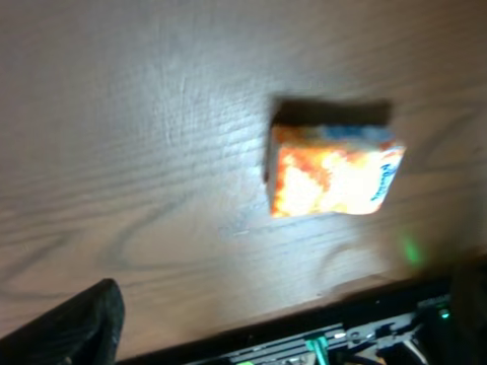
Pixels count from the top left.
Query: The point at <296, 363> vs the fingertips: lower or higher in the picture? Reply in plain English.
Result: In the picture, the point at <296, 363> appears lower than the fingertips.
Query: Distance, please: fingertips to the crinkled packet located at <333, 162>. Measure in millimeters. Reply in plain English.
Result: About 107 millimeters straight-line.
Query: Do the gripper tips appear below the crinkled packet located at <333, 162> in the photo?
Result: Yes.
